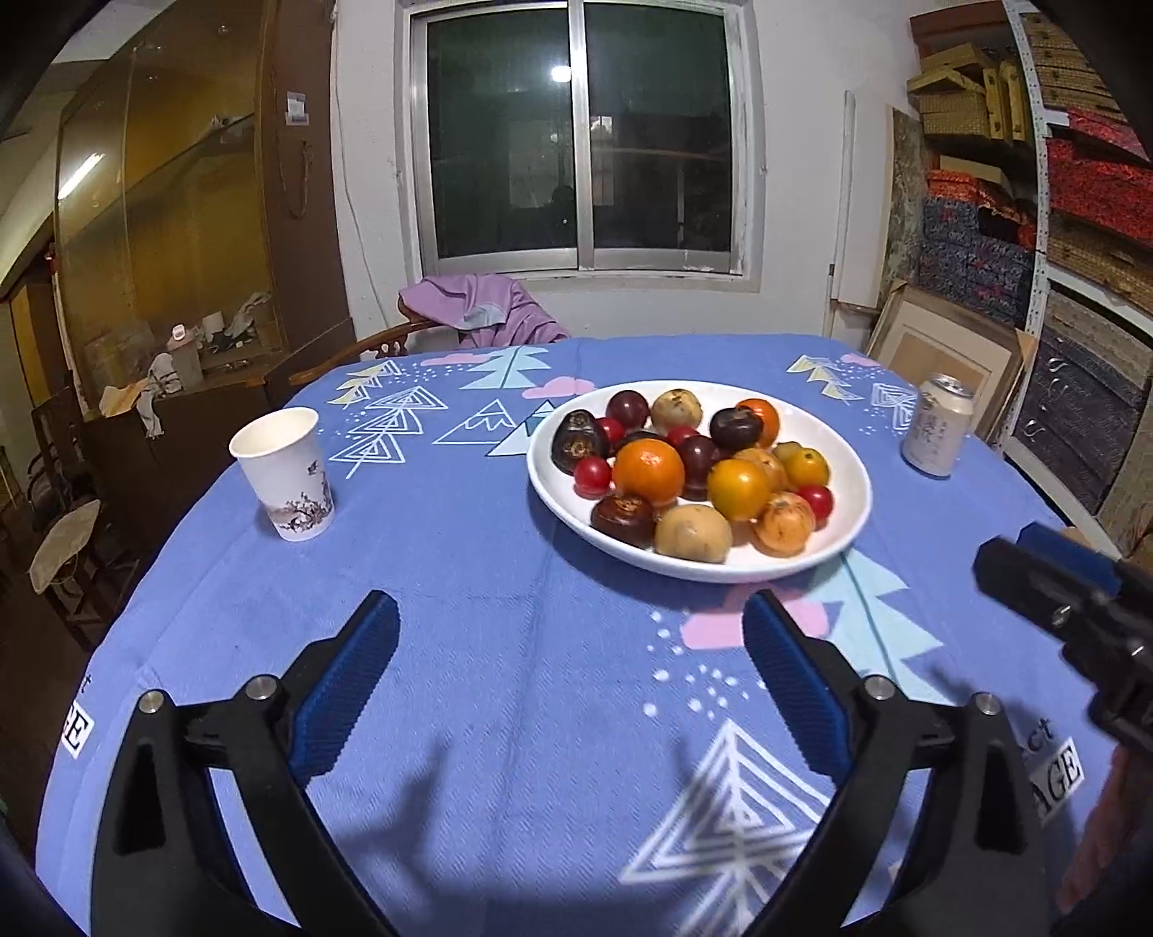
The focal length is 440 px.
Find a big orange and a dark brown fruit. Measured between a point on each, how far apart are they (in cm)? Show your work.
Big orange: at (650, 470), depth ≈ 27.1 cm
Dark brown fruit: at (626, 518), depth ≈ 25.5 cm
Gap across the image ≈ 3.3 cm
Depth gap = 27.1 − 25.5 = 1.6 cm
Distance = √(gap across the image² + depth gap²) = √(3.3² + 1.6²) = 3.7 cm
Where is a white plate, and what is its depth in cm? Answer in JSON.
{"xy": [794, 424], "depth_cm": 36.0}
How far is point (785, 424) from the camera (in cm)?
36.5
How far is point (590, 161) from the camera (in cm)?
118.4
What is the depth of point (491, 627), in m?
0.231
